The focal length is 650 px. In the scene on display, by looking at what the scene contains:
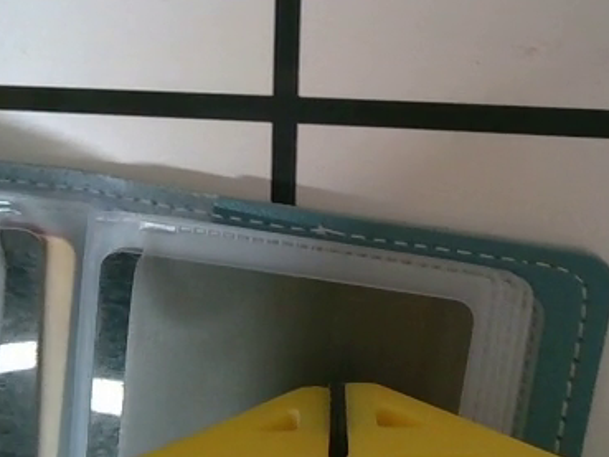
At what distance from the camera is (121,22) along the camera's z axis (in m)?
0.097

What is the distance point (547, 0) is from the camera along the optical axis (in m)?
0.085

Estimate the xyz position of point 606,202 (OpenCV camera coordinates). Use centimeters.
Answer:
(4.2, -0.4, 9.0)

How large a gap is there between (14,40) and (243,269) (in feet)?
0.169

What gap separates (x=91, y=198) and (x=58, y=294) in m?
0.015

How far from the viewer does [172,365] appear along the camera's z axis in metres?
0.099

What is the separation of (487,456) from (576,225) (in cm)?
3.7

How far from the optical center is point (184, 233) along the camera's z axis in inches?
3.80

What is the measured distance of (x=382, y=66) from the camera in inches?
3.59

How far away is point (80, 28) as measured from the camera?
9.9 cm

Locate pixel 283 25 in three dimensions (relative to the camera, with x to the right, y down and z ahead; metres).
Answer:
(-0.003, -0.029, 0.093)

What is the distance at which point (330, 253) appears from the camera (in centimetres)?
9.4

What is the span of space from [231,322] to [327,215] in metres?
0.021

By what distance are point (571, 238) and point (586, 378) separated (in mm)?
21

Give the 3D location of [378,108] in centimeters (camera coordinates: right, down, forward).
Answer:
(1.1, -1.7, 9.3)

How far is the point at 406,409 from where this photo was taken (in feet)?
0.269

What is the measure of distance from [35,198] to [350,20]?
0.053m

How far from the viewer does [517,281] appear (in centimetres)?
9.4
